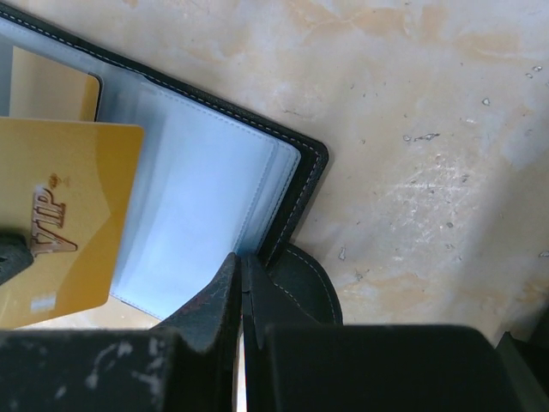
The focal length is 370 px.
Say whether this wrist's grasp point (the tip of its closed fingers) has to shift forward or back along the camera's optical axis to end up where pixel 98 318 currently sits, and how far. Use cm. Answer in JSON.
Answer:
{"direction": "forward", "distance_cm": 3.1}

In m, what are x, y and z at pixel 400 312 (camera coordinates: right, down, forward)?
(0.051, 0.043, 0.152)

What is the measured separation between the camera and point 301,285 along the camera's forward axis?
150mm

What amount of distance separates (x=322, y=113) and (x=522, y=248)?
0.284 ft

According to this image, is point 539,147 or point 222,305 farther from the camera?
point 539,147

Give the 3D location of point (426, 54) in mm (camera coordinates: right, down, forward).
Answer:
(49, -49, 121)

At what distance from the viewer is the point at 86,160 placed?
11.7 cm

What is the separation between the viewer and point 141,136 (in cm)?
12.7

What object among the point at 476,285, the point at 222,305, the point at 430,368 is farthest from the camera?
the point at 476,285

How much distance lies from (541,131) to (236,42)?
10.5 centimetres

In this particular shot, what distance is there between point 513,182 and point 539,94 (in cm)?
2.9

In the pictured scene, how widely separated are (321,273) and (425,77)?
0.262 feet

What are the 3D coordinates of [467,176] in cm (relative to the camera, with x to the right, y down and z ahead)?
(6.7, -1.0, 13.2)

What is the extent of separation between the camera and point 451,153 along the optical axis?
0.426ft

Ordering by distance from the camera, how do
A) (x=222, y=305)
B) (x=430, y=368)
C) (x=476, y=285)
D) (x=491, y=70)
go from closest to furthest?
(x=430, y=368)
(x=222, y=305)
(x=491, y=70)
(x=476, y=285)

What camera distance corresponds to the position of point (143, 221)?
153 mm

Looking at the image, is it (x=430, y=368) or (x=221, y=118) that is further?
(x=221, y=118)

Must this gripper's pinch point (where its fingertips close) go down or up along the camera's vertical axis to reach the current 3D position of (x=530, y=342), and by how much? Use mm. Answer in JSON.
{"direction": "down", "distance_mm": 31}

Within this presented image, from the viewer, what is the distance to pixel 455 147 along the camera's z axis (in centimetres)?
12.9

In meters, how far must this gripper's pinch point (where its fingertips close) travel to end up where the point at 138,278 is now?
0.05

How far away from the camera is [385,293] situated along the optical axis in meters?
0.15

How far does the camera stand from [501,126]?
125mm

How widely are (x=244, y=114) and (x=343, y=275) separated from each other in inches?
2.93

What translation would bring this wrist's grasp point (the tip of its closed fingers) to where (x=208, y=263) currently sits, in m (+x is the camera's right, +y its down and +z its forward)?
(-0.016, 0.002, 0.006)

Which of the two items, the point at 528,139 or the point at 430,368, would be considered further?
the point at 528,139

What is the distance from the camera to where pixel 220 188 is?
14.3cm

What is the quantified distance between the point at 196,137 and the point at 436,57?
8.6cm
